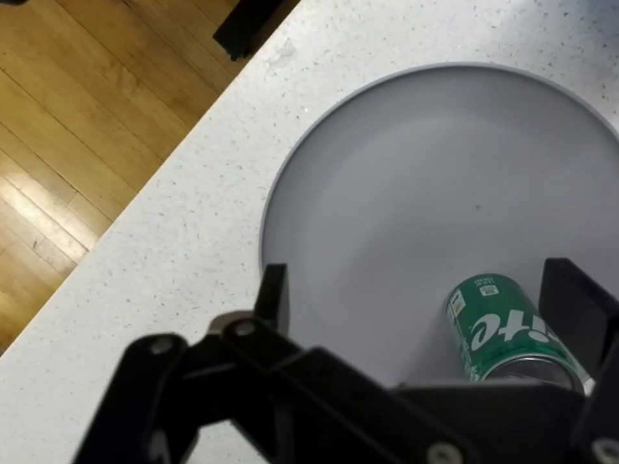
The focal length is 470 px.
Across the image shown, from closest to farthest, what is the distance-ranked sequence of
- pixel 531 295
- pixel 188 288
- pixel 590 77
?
pixel 590 77, pixel 531 295, pixel 188 288

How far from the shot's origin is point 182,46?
3.789ft

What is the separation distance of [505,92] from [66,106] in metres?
1.227

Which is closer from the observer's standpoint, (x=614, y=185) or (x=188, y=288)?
(x=614, y=185)

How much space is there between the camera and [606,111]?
296mm

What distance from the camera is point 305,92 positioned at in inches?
12.51

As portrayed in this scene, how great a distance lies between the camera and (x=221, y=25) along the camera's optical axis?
1066mm

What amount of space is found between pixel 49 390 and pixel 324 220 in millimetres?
285

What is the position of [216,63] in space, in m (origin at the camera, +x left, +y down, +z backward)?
(0.226, -0.413, -1.156)

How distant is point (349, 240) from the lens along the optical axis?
0.338 m

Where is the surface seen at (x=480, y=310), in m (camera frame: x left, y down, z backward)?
(-0.104, 0.048, -0.284)

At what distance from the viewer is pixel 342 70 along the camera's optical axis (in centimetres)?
31.1

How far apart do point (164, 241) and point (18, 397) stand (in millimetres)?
205

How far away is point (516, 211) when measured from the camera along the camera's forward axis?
31.7cm

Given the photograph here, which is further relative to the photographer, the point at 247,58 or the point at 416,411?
the point at 247,58

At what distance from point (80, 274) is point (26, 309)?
124.8 centimetres

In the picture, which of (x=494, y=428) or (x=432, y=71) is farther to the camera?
(x=432, y=71)

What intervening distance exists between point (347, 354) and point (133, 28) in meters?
1.092

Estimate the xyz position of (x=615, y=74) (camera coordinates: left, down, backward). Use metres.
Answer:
(-0.194, -0.100, -0.290)

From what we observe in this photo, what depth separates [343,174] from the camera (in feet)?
1.066

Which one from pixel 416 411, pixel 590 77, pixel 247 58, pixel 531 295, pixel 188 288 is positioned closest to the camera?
pixel 416 411

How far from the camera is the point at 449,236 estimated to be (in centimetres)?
32.8

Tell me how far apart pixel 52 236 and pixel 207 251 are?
1.178 m
